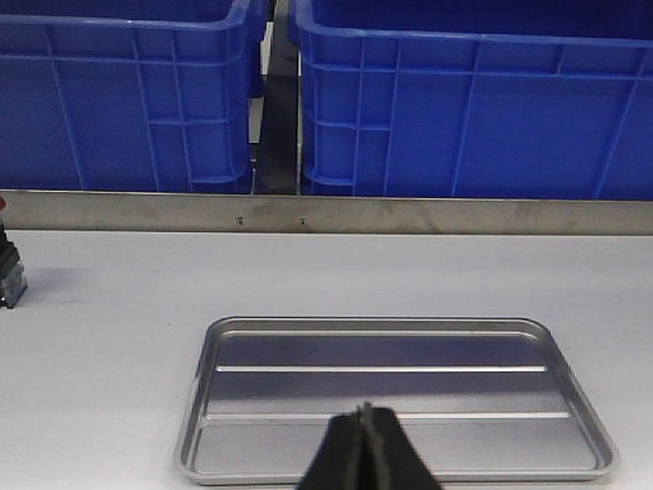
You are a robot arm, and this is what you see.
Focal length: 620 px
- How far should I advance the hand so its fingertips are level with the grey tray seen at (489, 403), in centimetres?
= 23
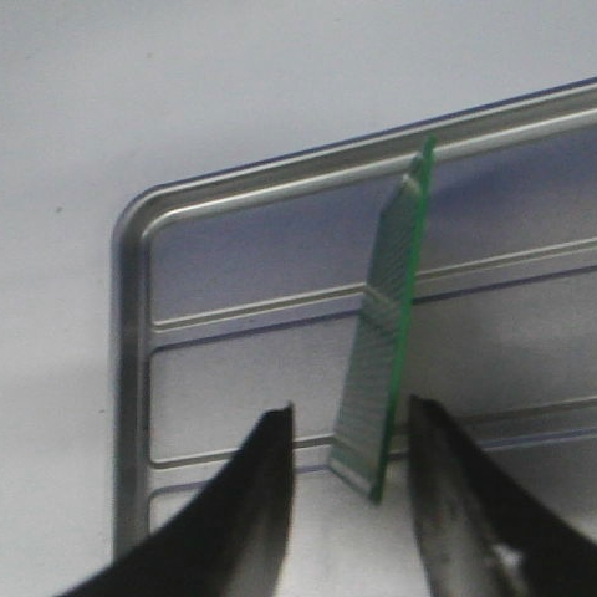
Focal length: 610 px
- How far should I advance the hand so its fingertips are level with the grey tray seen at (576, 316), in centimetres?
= 6
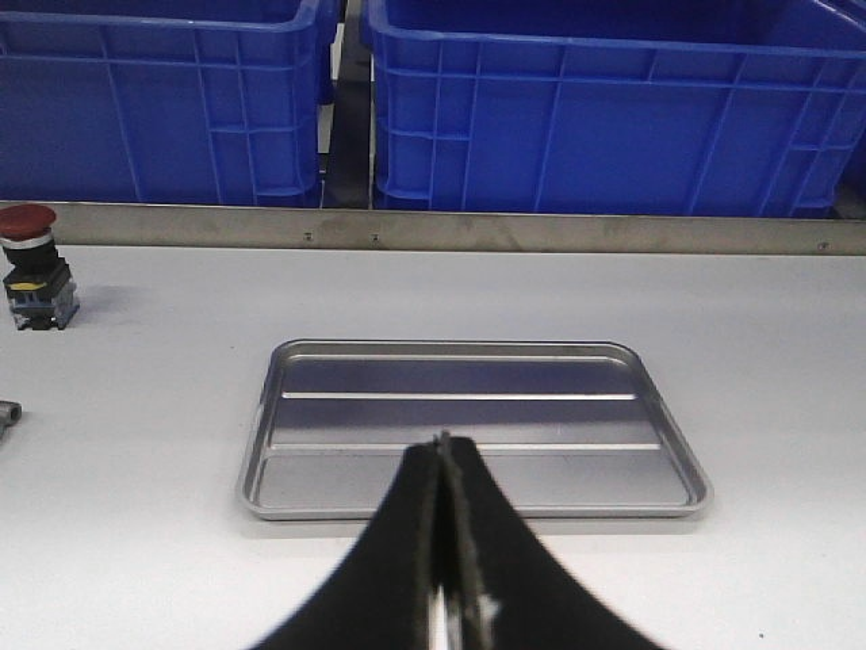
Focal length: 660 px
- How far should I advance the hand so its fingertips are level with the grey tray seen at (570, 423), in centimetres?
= 24
